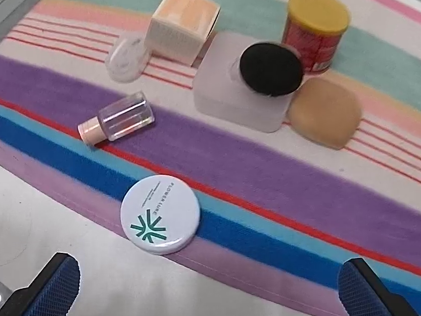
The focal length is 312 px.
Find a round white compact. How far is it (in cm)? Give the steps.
Location: (161, 221)
Edges: (147, 252), (172, 176)
Size in the image = √((172 - 147)² + (252 - 176)²) = 80 px
Actual size ≈ 5.6 cm
Depth = focal length × actual size / size in the image = 312 × 5.6 / 80 = 21.8 cm
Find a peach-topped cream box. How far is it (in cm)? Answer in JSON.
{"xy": [184, 24], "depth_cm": 23.9}
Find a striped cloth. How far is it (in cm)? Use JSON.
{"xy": [306, 194], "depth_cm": 23.2}
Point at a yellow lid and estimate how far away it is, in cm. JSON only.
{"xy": [316, 30], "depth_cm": 22.5}
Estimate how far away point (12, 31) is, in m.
0.315
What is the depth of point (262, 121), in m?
0.241
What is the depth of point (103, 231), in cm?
22.3
